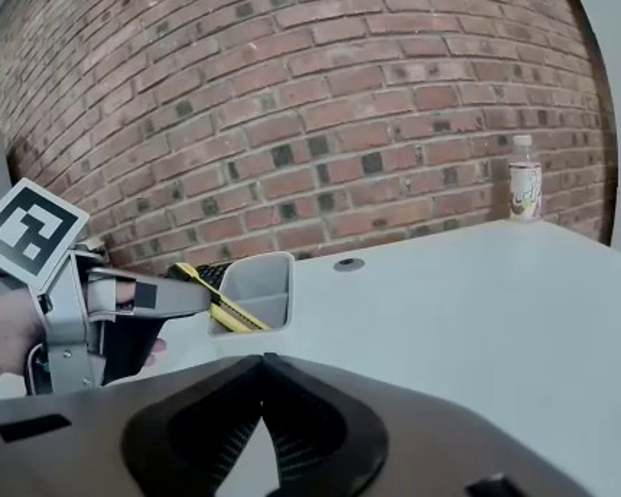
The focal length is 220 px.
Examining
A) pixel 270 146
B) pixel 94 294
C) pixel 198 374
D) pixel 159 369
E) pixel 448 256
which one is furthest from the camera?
pixel 270 146

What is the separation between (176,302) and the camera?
6.14 inches

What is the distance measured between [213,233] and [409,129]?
0.491m

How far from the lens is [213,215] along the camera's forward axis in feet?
1.523

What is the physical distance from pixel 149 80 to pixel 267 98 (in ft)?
0.983

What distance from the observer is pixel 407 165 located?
441 mm

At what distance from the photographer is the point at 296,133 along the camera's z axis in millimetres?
413

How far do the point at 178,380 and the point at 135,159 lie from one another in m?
0.575

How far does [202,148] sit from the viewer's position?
411 millimetres

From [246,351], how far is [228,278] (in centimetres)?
11.0

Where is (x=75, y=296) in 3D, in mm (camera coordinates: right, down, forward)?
(-136, 30, 81)

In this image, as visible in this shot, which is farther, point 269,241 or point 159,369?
point 269,241

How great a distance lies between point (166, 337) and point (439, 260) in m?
0.472

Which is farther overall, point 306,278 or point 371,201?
point 371,201

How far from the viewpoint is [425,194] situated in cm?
46.1

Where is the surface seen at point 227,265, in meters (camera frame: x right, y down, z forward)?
(-0.184, 0.038, 0.461)

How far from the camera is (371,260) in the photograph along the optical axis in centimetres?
41.6

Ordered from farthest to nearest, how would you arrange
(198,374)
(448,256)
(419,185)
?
(419,185) > (448,256) > (198,374)

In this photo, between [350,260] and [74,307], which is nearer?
[74,307]

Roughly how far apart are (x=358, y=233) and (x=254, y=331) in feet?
1.172

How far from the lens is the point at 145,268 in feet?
1.651

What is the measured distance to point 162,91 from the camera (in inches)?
14.08

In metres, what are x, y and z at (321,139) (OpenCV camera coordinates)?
(0.028, -0.220, 0.419)
